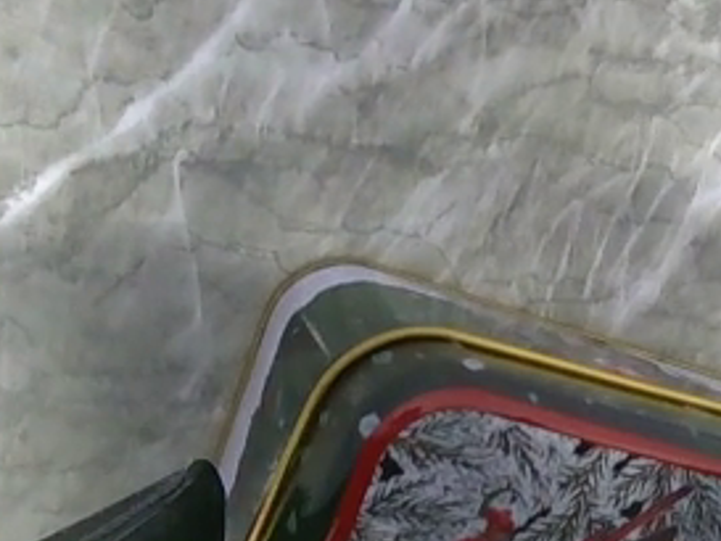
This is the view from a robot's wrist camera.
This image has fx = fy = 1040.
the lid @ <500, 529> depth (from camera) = 129 mm.
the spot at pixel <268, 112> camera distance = 171 mm.
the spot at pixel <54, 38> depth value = 163 mm.
